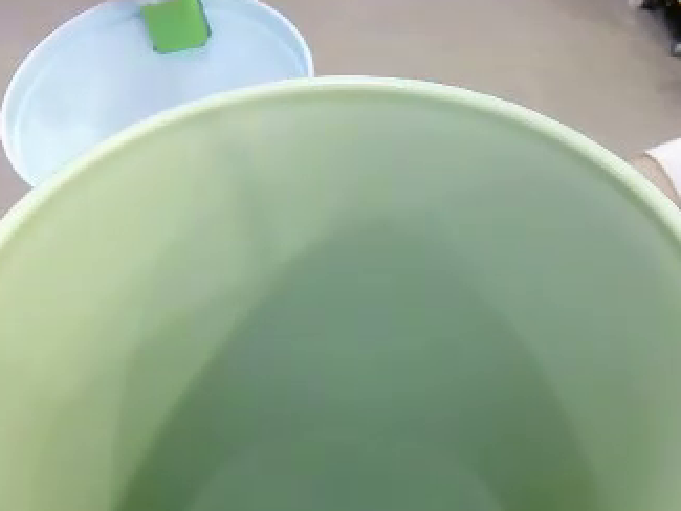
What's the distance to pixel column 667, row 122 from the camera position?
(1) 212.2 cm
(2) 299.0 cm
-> 1
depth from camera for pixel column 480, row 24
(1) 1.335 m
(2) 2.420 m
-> 2
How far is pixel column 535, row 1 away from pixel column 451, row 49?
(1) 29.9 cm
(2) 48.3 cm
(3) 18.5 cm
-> 2
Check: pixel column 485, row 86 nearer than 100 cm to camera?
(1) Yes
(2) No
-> 2
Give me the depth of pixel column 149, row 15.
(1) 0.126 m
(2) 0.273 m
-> 2
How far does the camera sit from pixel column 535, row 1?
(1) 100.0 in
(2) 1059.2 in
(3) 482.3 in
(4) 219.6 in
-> 1
